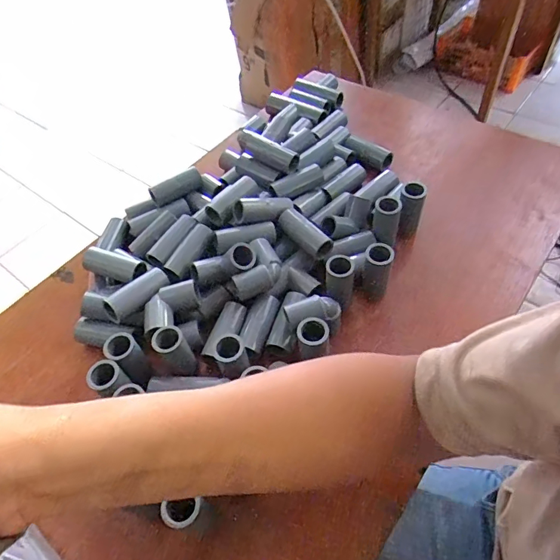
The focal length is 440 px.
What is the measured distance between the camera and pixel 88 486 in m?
0.207

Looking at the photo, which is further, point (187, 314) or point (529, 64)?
point (529, 64)

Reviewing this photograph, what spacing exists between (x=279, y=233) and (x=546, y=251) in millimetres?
320

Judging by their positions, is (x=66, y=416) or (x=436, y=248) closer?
(x=66, y=416)

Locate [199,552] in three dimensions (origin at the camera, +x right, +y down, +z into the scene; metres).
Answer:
(-0.068, 0.228, 0.367)

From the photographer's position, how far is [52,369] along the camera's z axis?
0.488m

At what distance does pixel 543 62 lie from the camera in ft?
7.098

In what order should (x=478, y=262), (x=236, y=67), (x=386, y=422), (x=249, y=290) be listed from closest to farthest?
(x=386, y=422), (x=249, y=290), (x=478, y=262), (x=236, y=67)

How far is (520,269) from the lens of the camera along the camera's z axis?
0.528 m

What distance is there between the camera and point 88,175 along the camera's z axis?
179.2cm

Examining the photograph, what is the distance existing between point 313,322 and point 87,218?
58.74 inches

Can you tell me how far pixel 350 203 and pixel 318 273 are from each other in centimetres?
11.4

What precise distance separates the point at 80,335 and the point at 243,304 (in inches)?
7.19

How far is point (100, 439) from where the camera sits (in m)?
0.206

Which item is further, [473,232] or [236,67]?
[236,67]

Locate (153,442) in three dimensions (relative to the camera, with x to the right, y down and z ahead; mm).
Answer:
(-63, 81, 219)

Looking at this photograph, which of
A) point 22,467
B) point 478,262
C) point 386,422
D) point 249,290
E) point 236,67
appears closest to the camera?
point 22,467

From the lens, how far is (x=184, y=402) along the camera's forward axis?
237 mm

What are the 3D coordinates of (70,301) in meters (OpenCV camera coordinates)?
(-0.255, 0.027, 0.534)

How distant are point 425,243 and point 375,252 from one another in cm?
10.8

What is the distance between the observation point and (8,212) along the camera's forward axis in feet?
5.826

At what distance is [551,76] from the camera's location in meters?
2.286

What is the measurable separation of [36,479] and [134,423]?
46 millimetres
